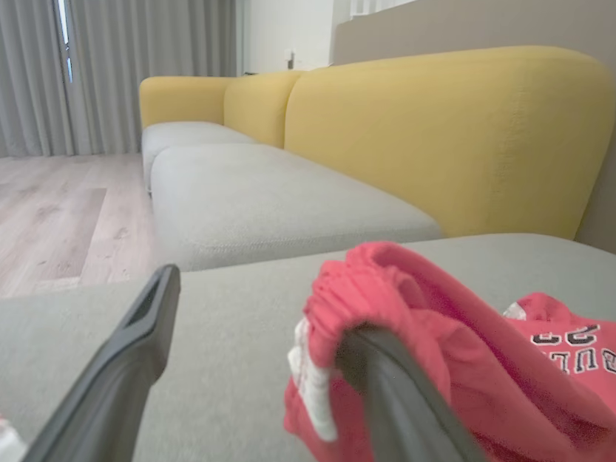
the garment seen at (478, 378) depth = 0.13 meters
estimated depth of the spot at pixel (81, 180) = 2.26 meters
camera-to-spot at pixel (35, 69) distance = 2.80 meters
